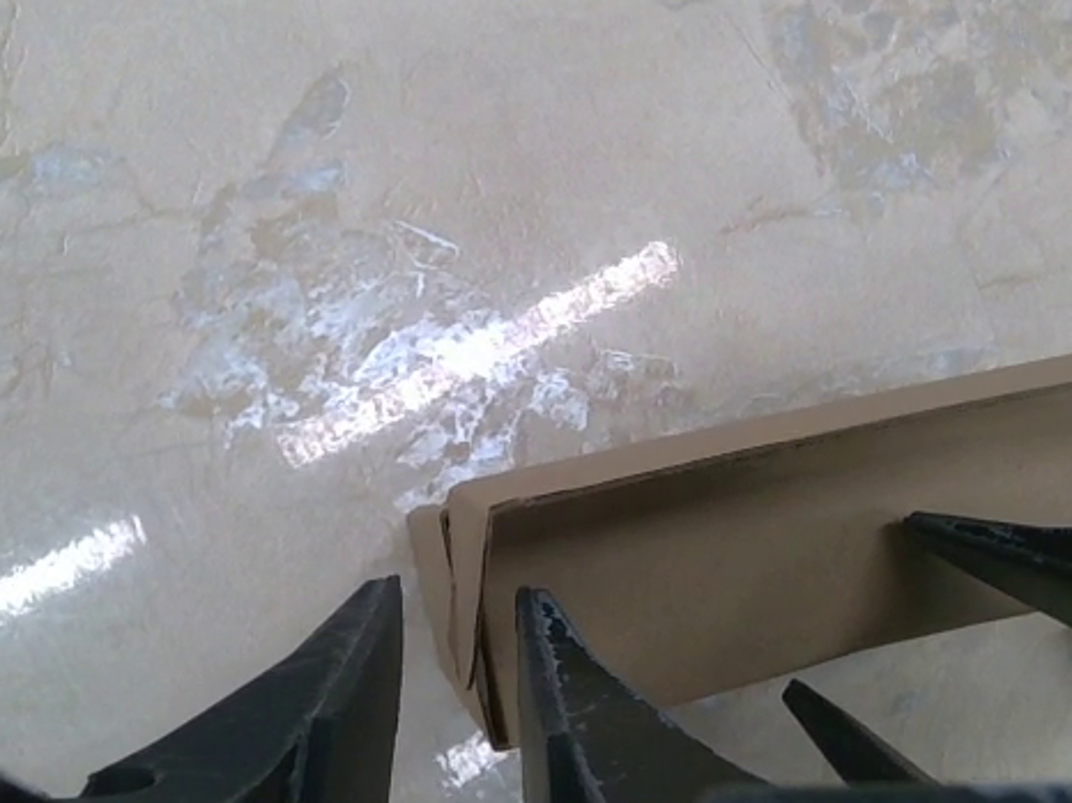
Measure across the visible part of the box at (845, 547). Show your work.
Real span ~ 5.5 cm
Edge pixels: (810, 408), (870, 647)
Span in pixels = sqrt((870 - 810)**2 + (647 - 408)**2) = 246 px
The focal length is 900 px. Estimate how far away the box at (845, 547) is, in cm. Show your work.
Depth = focal length * real span / span in pixels = 900 * 5.5 / 246 = 20.1 cm
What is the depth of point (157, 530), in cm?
26.0
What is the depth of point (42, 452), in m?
0.257
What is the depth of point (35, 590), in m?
0.254
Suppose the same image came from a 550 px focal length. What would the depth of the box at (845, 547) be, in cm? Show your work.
Depth = focal length * real span / span in pixels = 550 * 5.5 / 246 = 12.3 cm
